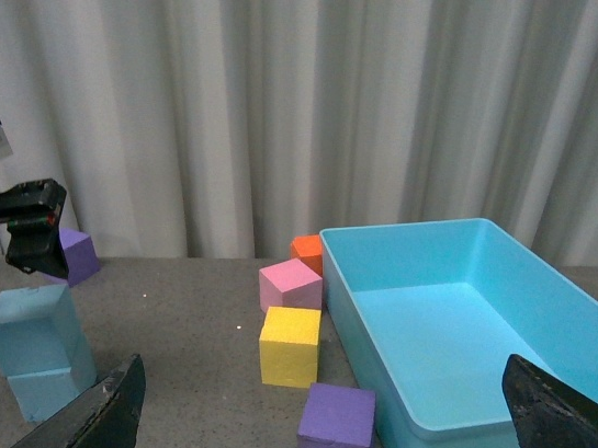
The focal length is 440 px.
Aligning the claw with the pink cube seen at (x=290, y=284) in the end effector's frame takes 0.4 cm to the right and 20.9 cm down.
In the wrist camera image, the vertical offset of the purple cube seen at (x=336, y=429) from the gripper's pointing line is 21.2 cm down.
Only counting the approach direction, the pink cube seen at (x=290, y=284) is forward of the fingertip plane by 36.8 cm.
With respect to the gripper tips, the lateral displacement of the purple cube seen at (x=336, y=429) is 3.6 cm to the right.
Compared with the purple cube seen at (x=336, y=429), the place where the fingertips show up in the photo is higher.
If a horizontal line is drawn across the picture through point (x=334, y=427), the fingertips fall above it.
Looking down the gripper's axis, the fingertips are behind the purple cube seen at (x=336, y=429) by 15.7 cm.
